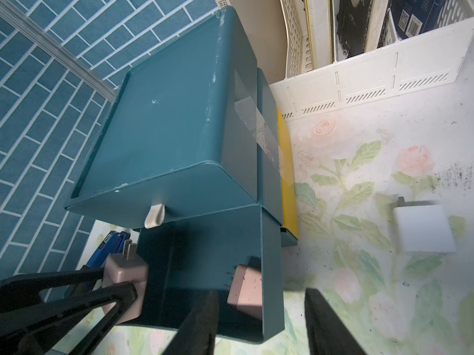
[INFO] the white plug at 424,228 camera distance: 0.229 meters
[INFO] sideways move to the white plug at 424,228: right by 0.194 meters
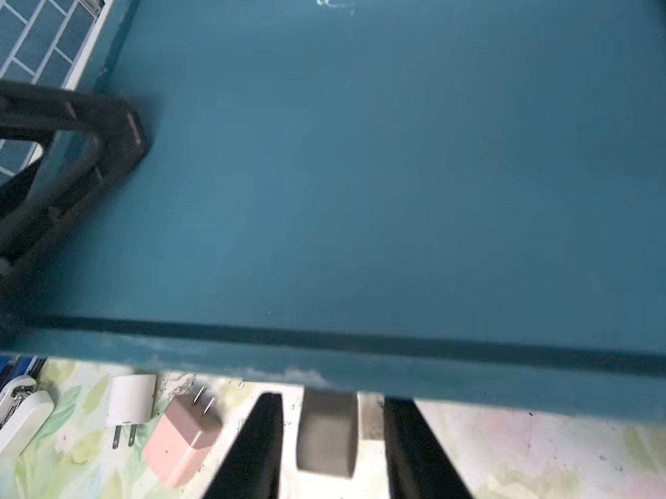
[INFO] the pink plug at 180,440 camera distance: 0.267 meters
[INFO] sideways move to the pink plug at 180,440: left by 0.106 meters
